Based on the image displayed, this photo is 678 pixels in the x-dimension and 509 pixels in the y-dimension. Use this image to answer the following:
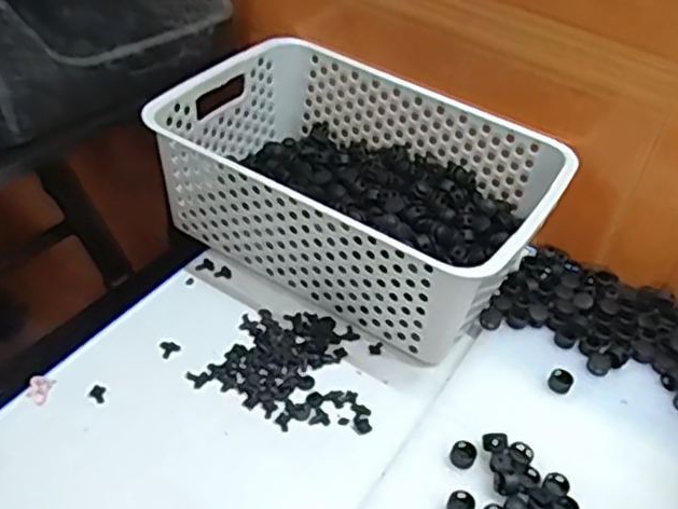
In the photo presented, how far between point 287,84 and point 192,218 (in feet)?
0.599

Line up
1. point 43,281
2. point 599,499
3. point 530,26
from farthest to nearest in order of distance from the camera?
1. point 43,281
2. point 530,26
3. point 599,499

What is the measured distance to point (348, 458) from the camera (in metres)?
0.505

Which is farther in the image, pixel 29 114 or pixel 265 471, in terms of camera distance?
pixel 29 114

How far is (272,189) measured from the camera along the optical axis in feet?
1.803

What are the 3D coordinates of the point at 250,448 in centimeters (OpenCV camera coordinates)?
(-6.0, 13.1, 50.8)

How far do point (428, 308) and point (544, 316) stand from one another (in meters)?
0.122

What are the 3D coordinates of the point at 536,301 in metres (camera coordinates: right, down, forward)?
(0.162, 0.039, 0.610)

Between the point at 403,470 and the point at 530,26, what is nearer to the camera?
the point at 403,470

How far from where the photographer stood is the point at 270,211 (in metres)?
0.570

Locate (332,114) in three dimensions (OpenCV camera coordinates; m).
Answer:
(-0.006, -0.138, 0.737)

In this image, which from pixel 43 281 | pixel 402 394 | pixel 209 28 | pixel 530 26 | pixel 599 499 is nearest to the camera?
pixel 599 499

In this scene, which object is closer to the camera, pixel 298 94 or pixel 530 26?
pixel 530 26

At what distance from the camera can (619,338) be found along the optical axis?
1.938 ft

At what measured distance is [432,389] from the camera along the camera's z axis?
551 millimetres

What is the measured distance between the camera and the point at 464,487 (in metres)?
0.487

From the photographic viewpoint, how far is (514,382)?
557 mm

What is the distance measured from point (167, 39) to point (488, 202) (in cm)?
31.7

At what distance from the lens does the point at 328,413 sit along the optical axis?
0.531 metres

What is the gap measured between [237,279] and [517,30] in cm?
33.0

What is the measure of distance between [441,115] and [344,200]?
0.117m

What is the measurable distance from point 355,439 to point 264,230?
17.8 centimetres

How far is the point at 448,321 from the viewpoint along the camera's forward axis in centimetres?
54.4
